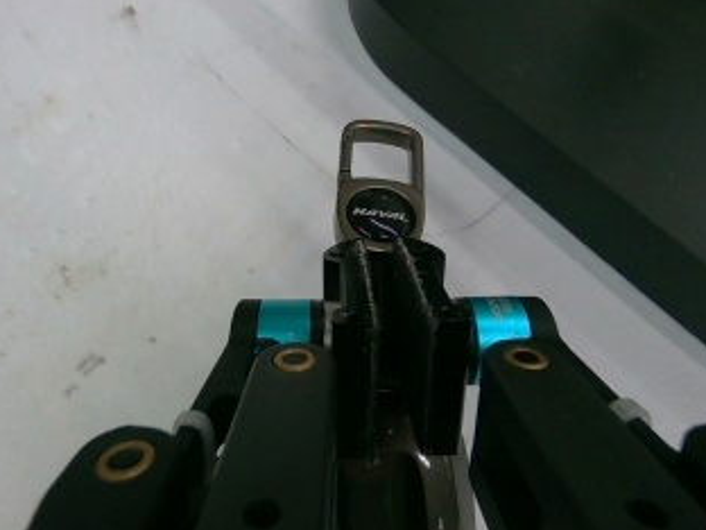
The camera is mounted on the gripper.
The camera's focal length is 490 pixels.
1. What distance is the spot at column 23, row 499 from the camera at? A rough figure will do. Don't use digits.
Fourteen centimetres.
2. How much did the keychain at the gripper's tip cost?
The photo doesn't show its price, so I can't tell.
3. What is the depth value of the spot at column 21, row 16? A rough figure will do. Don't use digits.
Twenty centimetres.
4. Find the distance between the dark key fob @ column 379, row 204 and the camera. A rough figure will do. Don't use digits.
Twelve centimetres.
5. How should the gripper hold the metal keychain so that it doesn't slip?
Firmly, by its flat sides.
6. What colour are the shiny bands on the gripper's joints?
Bright blue.
